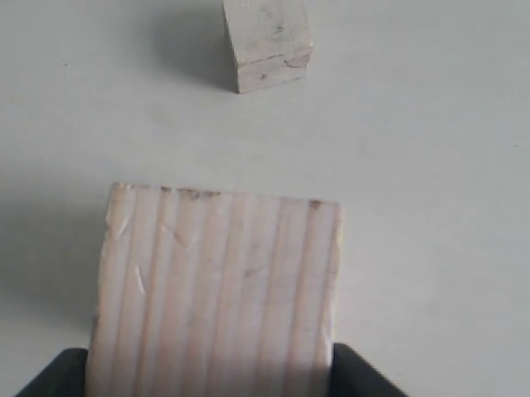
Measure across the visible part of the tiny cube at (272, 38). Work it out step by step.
Physical span ~ 3.9 cm
Opposite edges: (230, 47), (309, 32)
Span in the image = sqrt((309 - 230)**2 + (47 - 32)**2) = 80 px
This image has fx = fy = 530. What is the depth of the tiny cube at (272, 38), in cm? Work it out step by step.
Distance = focal length * physical span / span in the image = 530 * 3.9 / 80 = 25.8 cm
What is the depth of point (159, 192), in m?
0.11
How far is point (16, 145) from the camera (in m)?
0.32
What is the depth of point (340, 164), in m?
0.30
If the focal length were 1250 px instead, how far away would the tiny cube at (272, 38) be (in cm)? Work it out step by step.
Distance = focal length * physical span / span in the image = 1250 * 3.9 / 80 = 60.9 cm
